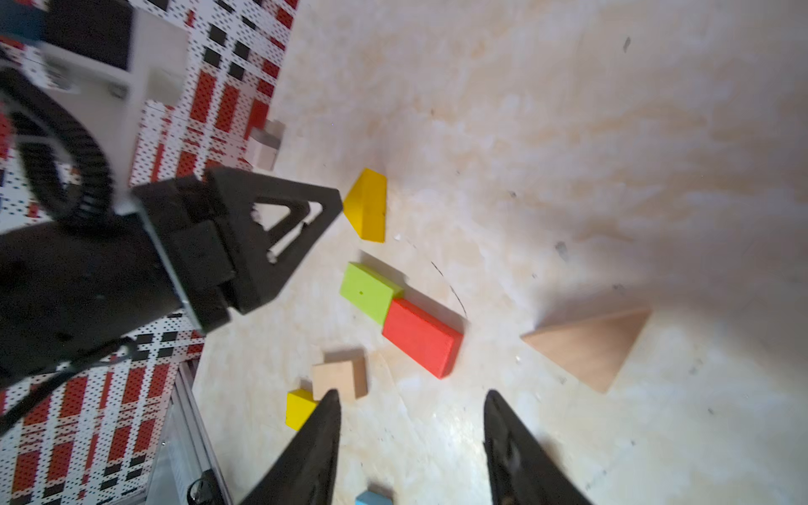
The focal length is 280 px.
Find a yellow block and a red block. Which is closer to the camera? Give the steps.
Yellow block: at (363, 205), depth ≈ 23.4 cm
Red block: at (413, 330), depth ≈ 20.4 cm
Depths: 20.4 < 23.4
Closer to the camera: red block
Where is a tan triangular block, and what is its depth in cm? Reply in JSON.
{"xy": [587, 346], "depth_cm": 12.8}
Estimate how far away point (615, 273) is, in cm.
14.8
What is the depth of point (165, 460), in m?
0.518
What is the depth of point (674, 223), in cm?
13.6
